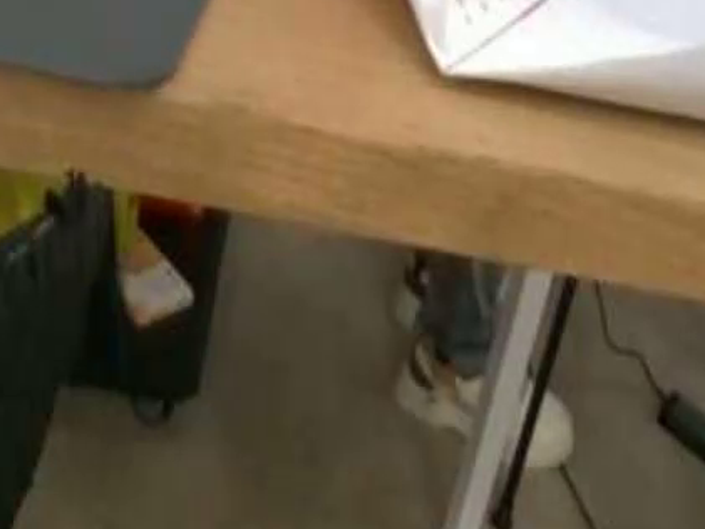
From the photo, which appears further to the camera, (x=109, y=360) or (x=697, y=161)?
(x=109, y=360)

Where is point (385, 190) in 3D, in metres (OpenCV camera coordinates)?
(0.008, -0.014, 0.198)

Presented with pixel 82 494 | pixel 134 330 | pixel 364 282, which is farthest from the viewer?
pixel 364 282

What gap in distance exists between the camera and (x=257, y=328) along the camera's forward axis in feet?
4.407

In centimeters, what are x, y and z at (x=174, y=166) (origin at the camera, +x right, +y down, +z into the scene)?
(-4.3, -1.8, 19.6)

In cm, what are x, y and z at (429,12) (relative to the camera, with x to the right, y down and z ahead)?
(2.1, -5.2, 22.0)

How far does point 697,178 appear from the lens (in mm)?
210

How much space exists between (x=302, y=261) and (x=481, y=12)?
128.6 cm

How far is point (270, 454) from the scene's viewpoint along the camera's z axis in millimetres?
1178

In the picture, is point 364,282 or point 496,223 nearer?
point 496,223

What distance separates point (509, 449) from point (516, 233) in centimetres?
102.2

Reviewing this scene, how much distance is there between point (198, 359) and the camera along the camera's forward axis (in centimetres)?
122.8

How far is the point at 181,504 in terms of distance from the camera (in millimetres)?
1090

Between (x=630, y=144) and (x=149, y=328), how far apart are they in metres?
1.083

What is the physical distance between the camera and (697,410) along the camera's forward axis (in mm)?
1403

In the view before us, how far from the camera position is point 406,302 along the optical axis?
1.459 meters

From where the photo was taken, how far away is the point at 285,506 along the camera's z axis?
3.677ft

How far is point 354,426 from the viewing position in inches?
49.11

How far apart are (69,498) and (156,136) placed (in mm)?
953

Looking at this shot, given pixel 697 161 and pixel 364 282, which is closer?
pixel 697 161

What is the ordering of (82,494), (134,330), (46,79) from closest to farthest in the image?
(46,79) < (82,494) < (134,330)

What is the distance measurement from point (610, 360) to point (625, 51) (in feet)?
4.438
